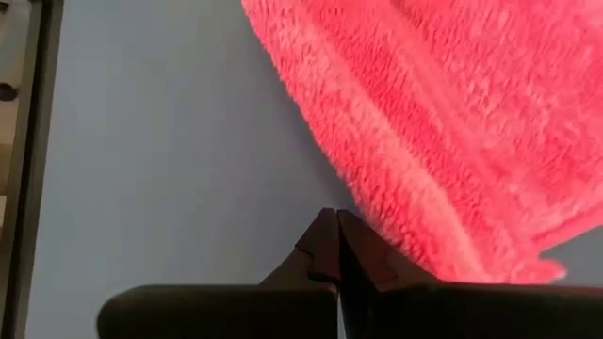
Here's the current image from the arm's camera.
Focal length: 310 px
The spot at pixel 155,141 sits 14 cm from the camera.
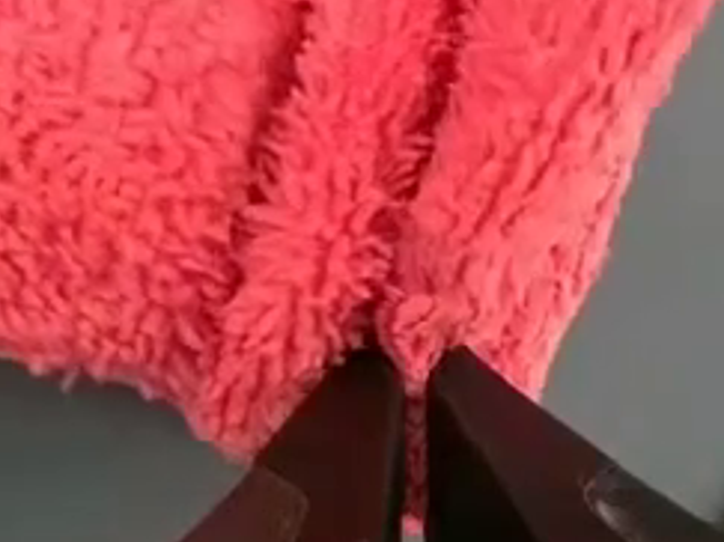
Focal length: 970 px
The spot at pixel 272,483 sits 7 cm from the camera.
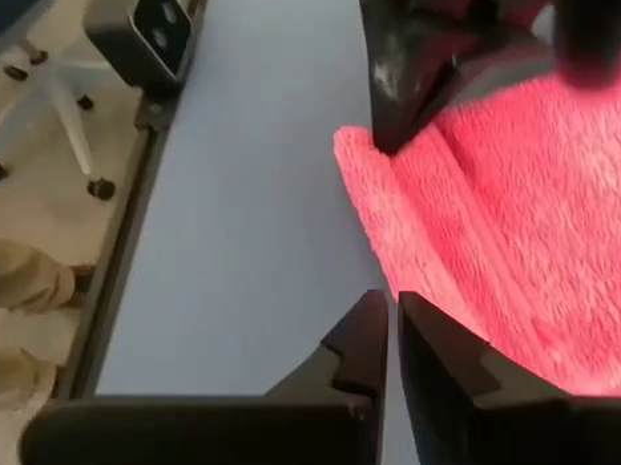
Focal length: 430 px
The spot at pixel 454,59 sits 17 cm from the camera.
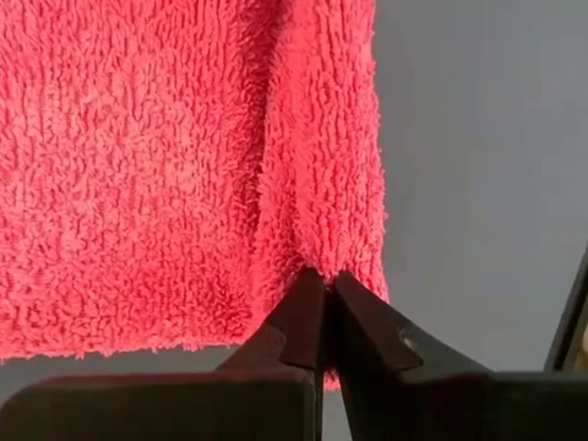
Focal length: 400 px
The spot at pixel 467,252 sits 15 cm from the camera.
